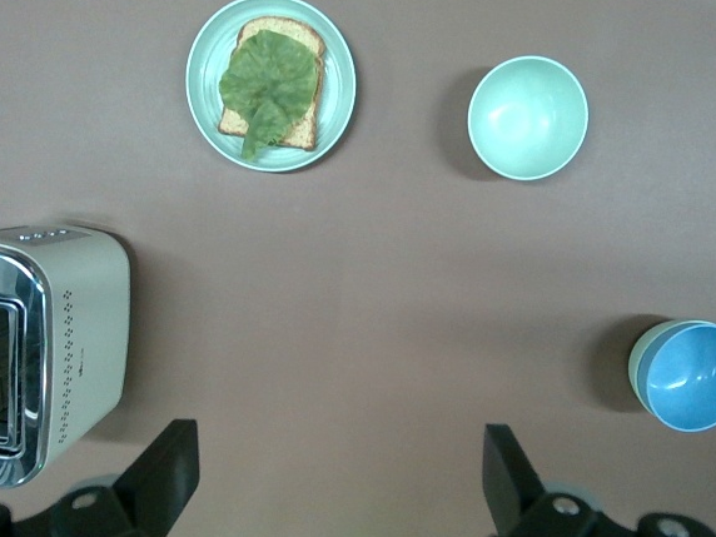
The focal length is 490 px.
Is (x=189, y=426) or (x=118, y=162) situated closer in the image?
(x=189, y=426)

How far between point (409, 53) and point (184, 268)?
0.39m

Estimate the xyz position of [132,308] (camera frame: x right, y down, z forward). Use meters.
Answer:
(-0.298, 0.053, 0.646)

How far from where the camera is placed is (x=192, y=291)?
64.0cm

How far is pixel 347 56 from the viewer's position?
1.855ft

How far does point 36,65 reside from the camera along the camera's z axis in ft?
1.96

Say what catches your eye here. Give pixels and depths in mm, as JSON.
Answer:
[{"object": "green bowl", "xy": [528, 118], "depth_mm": 578}]

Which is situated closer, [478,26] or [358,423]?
[478,26]

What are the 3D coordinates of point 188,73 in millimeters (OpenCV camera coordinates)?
(-199, -229, 571)

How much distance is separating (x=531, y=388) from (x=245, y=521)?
444 mm

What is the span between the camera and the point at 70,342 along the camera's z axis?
1.669 ft

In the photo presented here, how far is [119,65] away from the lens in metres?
0.59

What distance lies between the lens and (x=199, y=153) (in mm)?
609

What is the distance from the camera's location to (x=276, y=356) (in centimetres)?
65.0

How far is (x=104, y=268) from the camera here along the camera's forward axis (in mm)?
567

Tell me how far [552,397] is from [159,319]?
0.54 meters

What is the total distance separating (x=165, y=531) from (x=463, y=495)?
634mm
